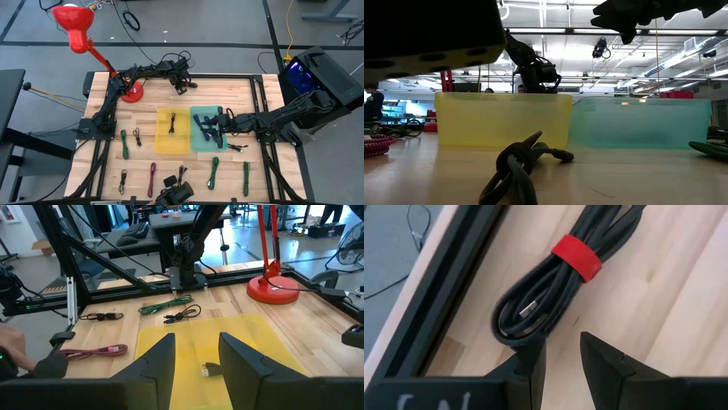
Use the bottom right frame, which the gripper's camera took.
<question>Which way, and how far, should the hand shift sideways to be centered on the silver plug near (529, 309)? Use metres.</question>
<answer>left by 0.021 m</answer>
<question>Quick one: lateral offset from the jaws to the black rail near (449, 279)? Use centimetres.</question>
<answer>left by 6.4 cm</answer>
